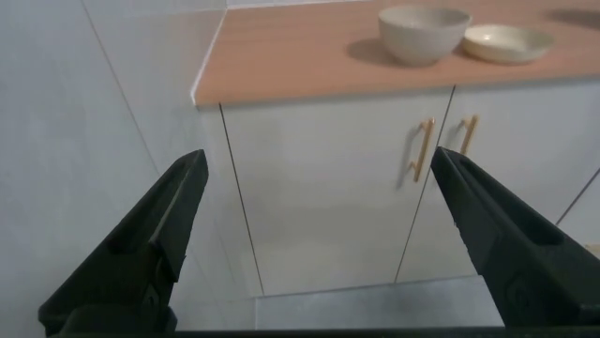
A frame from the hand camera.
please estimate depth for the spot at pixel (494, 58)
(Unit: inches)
roughly 19.3 in
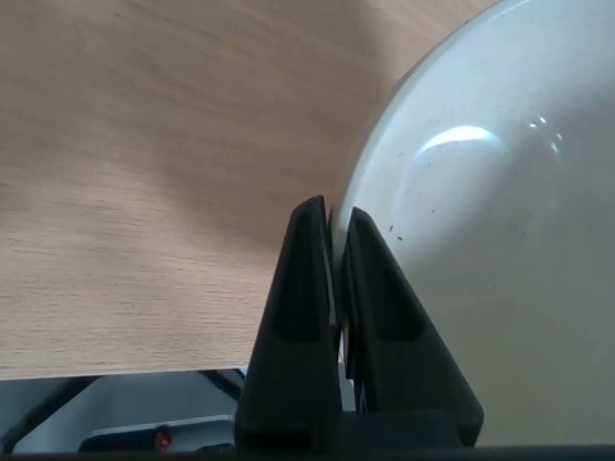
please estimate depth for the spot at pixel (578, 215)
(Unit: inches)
roughly 6.4 in
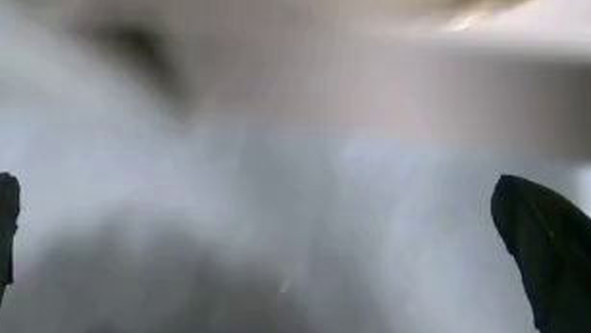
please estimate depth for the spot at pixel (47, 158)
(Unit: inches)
roughly 28.8 in
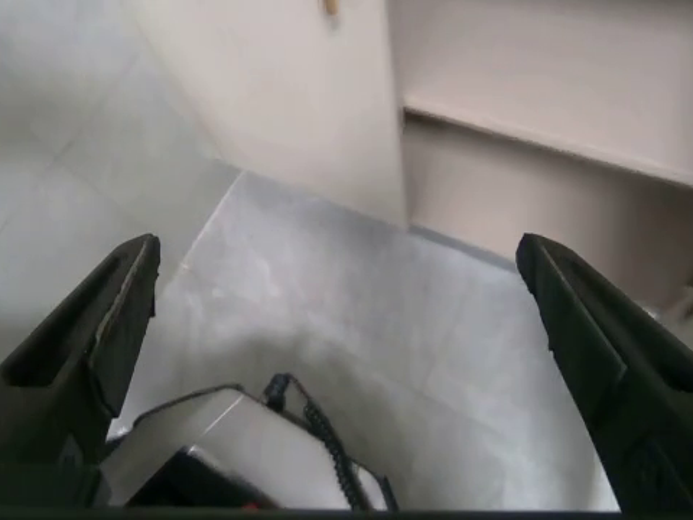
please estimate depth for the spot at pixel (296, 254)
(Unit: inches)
roughly 38.1 in
